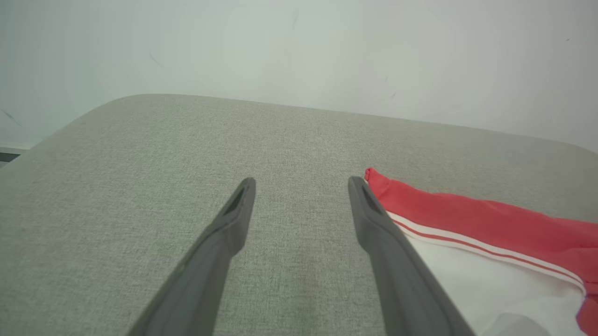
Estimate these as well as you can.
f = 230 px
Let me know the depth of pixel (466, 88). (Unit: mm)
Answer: 555
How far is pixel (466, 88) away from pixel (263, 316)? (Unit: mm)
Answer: 682
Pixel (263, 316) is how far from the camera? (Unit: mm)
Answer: 143
